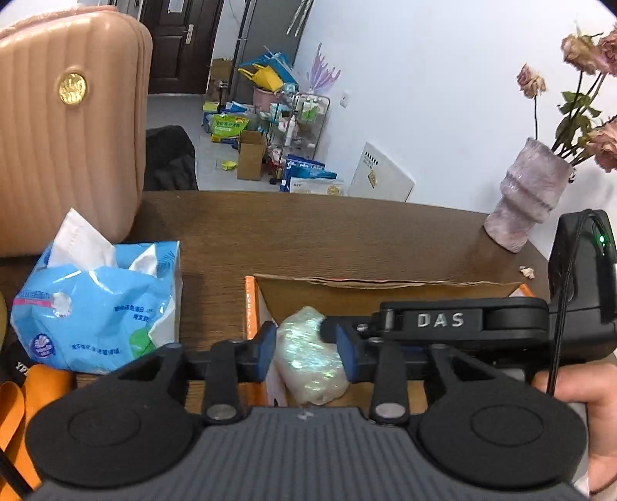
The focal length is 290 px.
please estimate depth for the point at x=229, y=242 31.8 centimetres, roughly.
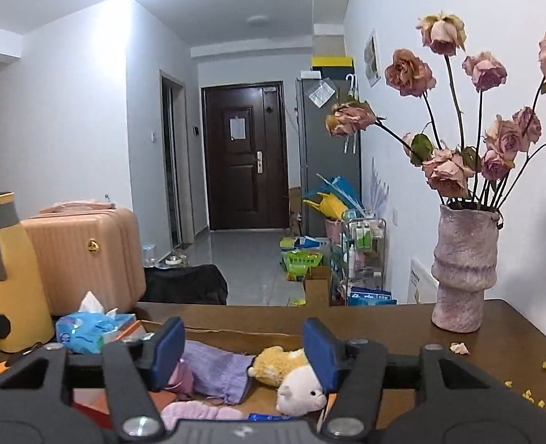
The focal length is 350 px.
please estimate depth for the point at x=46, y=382 6.2 centimetres, roughly.
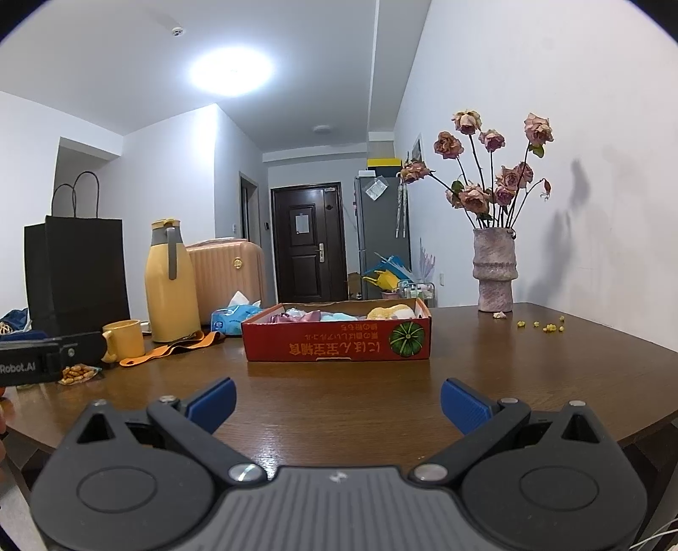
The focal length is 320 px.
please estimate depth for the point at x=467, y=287 166.2 centimetres, roughly.
